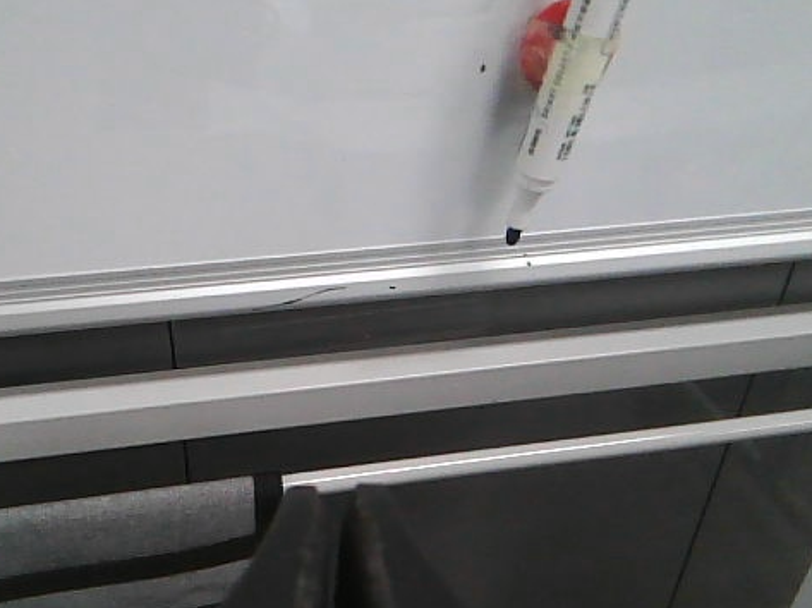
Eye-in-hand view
In the wrist camera view, aligning the jaws with the marker takes a move of 0.071 m to the right and 0.056 m up.
